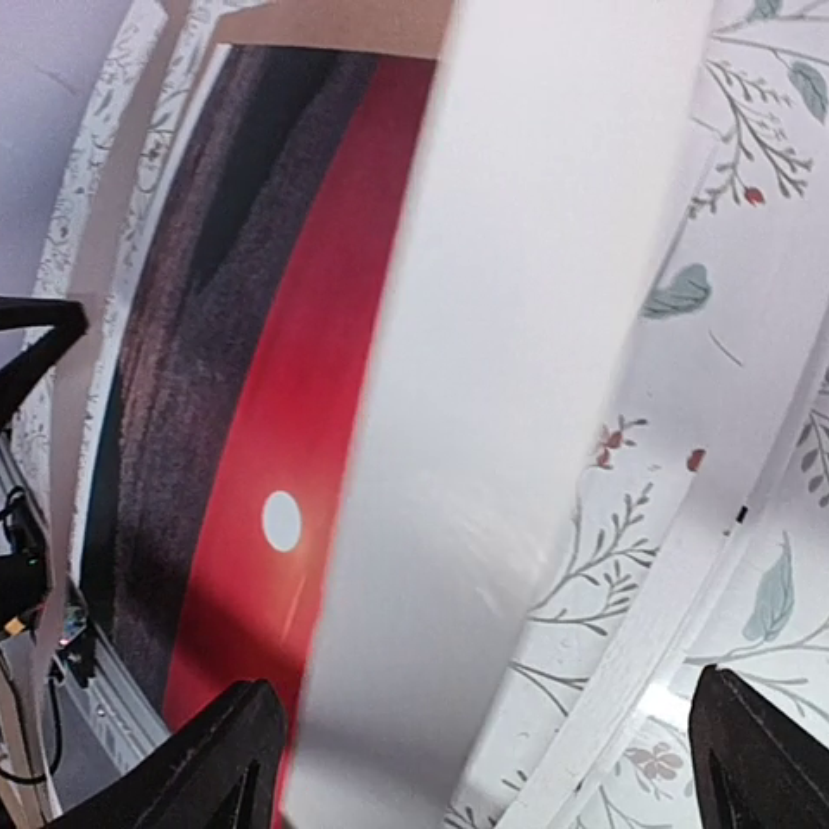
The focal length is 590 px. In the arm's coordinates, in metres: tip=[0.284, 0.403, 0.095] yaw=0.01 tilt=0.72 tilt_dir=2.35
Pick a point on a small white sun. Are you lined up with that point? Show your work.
Small white sun: at (282, 518)
Going straight down, the gripper lands at: (628, 597)
Gap right in the image ≈ -0.146 m
Gap up in the image ≈ 0.017 m
Image right, in the arm's axes = (cos(yaw), sin(yaw)) = (cos(0.01), sin(0.01)) = (1.000, 0.010)
Image up, in the arm's axes = (-sin(yaw), cos(yaw)) = (-0.010, 1.000)
Move = gap right × image right + gap up × image up = -0.146 × (1.000, 0.010) + 0.017 × (-0.010, 1.000) = (-0.146, 0.016) m
Goal = tip + move = (0.284, 0.403) + (-0.146, 0.016) = (0.138, 0.419) m
Length of the move = √((-0.146)² + 0.016²) = 0.147 m
Lined up (within 0.02 m)? 0.147 ≥ 0.02, so no
